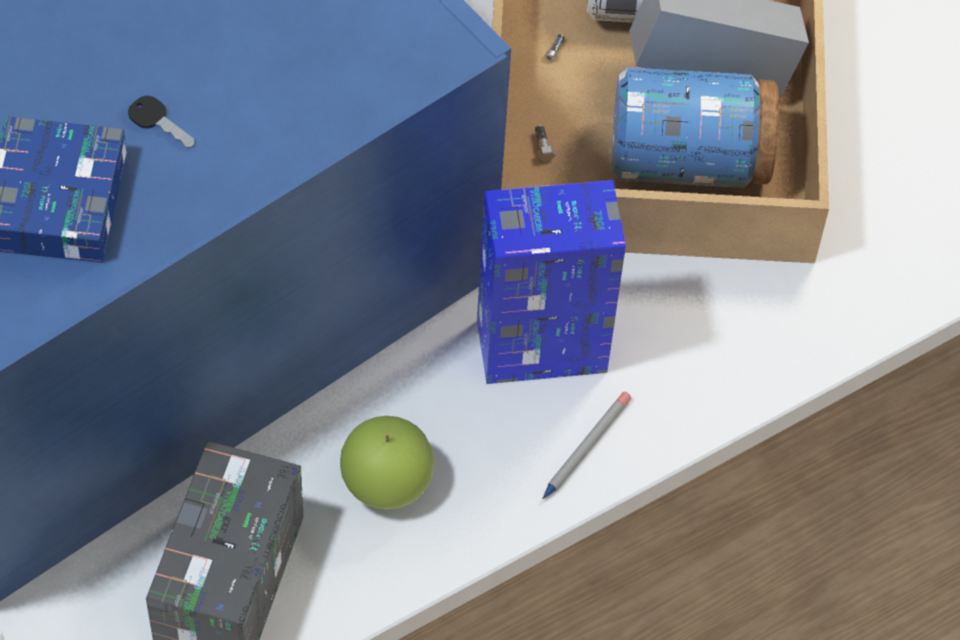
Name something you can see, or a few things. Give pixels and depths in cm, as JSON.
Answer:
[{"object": "jar", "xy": [694, 128], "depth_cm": 199.8}]

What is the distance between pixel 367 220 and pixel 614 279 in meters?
0.184

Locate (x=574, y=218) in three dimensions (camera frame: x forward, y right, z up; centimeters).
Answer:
(184.0, 6.6, 7.1)

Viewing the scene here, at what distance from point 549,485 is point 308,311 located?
22.2cm

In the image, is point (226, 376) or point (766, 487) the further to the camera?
point (766, 487)

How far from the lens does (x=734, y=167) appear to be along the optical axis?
201.1 cm

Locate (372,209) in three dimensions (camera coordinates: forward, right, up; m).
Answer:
(1.811, -0.074, 0.076)

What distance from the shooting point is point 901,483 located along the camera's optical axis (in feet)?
9.051

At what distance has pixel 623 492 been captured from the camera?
6.310 ft

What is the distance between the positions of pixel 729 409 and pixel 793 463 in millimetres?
821

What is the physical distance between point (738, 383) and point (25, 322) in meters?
0.579

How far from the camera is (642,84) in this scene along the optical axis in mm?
2008

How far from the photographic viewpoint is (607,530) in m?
2.717

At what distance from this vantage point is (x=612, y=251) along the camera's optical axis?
1833mm

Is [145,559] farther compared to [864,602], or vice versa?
[864,602]

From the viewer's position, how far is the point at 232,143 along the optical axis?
173.7 centimetres

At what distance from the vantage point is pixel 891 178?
2081 millimetres

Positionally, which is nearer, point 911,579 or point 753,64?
point 753,64
